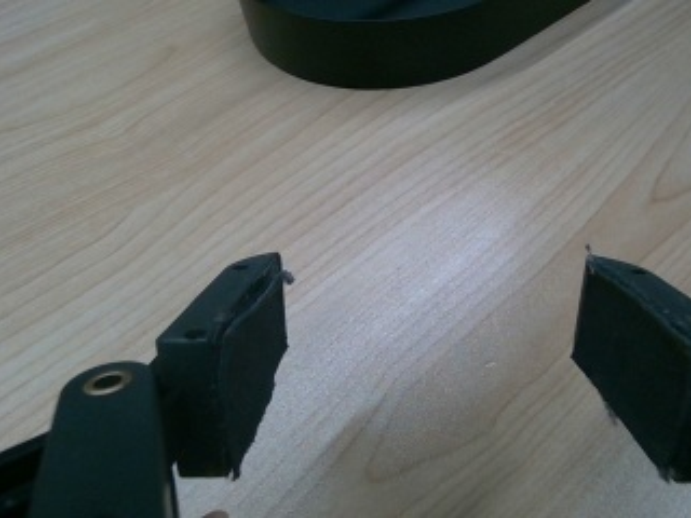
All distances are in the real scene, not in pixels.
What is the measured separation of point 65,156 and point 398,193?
14.3 centimetres

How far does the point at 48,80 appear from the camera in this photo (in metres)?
0.242

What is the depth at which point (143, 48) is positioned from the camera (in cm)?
24.9

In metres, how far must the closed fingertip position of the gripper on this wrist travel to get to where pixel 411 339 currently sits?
0.030

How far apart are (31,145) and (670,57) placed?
0.921ft

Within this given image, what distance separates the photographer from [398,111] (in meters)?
0.195

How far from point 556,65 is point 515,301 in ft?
0.398

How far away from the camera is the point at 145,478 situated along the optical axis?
53 millimetres

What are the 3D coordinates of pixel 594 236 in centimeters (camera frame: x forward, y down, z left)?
(14.7, -0.7, -8.2)

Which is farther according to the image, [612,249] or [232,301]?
[612,249]

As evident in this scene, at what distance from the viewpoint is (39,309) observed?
164 mm

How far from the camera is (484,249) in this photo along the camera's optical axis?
151mm

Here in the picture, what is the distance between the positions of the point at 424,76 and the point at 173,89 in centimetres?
11.6

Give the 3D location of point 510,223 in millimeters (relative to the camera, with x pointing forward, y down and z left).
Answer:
(155, -12, -56)

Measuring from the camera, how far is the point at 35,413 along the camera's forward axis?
143 millimetres

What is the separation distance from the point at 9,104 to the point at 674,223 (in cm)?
28.8

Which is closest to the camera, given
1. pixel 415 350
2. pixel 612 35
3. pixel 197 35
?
pixel 415 350

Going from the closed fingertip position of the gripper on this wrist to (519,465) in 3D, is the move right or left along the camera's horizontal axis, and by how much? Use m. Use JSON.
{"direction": "right", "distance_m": 0.024}

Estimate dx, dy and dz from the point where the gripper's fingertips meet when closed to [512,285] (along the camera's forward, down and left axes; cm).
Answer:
(2.9, 0.1, -3.2)

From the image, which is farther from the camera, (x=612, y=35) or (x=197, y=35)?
(x=197, y=35)

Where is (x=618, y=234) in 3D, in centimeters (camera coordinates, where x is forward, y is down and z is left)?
(14.6, -0.8, -9.0)

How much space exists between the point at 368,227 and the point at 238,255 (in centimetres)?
4.5

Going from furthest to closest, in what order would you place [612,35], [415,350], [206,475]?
[612,35] → [415,350] → [206,475]

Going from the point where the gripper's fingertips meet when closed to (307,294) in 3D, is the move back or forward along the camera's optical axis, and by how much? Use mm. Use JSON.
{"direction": "forward", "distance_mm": 39}

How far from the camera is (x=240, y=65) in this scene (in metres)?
0.229

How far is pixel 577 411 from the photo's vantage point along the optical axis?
118 millimetres
